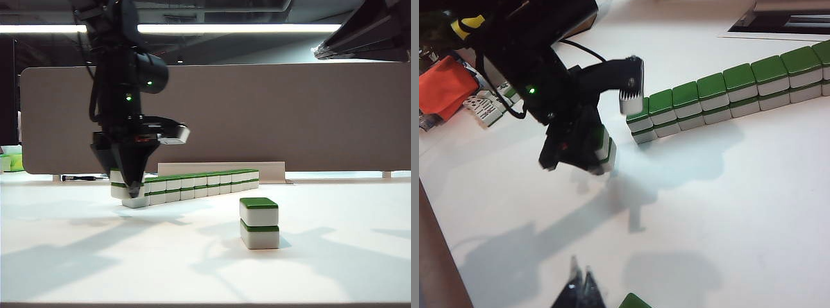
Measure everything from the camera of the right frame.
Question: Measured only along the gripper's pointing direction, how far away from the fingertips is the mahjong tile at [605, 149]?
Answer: 0.251 m

